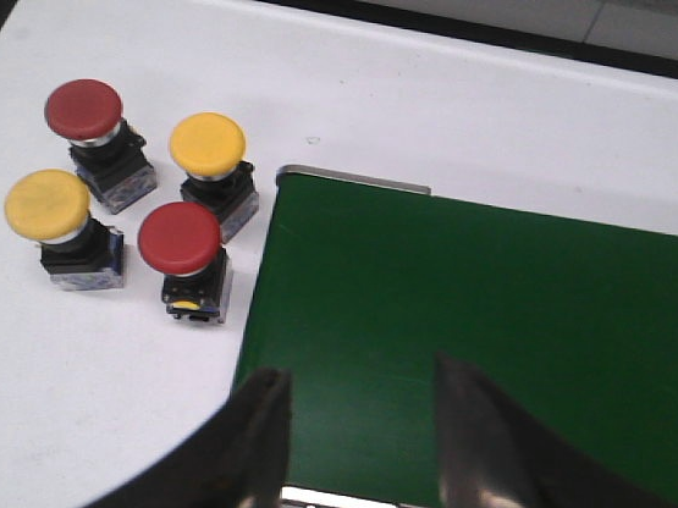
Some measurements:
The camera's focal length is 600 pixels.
A gripper closing on the red button at (181, 232) needs an opening of about 3.7 centimetres.
The image puts the green conveyor belt at (612, 329) at a depth of 29.1 centimetres.
